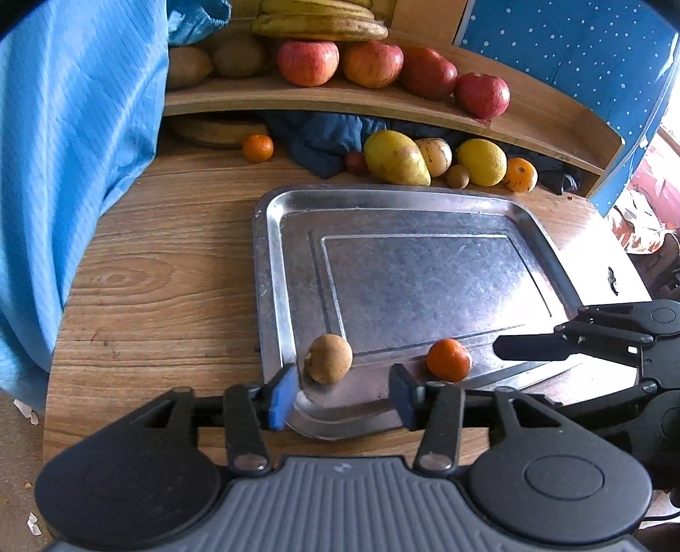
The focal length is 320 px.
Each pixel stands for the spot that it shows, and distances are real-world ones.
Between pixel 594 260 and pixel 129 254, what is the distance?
0.507 metres

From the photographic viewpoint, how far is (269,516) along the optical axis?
0.138 feet

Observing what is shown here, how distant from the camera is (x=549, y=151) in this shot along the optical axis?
32.2cm

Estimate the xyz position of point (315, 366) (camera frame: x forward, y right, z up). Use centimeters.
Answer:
(17.7, -1.6, -4.2)

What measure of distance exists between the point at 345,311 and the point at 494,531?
0.607 ft

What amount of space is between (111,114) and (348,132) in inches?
9.27

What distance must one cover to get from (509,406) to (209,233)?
23.9cm

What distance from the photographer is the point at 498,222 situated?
302mm

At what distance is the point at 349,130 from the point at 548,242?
0.241m

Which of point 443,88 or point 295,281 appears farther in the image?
point 443,88

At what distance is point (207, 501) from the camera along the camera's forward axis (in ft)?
0.141

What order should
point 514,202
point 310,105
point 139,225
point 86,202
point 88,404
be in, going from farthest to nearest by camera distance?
point 514,202, point 310,105, point 139,225, point 86,202, point 88,404

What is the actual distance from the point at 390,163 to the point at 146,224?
229mm

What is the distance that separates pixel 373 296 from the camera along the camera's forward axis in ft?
0.745

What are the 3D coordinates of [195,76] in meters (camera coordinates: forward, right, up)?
(0.254, -0.161, 0.237)

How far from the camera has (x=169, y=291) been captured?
0.203 m

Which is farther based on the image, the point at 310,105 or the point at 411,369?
the point at 310,105

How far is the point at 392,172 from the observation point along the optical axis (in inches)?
10.96

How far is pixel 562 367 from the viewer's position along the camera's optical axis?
200mm

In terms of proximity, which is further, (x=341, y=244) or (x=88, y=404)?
(x=341, y=244)

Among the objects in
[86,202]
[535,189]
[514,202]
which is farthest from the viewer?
[535,189]

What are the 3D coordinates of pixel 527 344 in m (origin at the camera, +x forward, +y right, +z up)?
(0.173, 0.116, -0.032)

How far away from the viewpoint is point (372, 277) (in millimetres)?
237
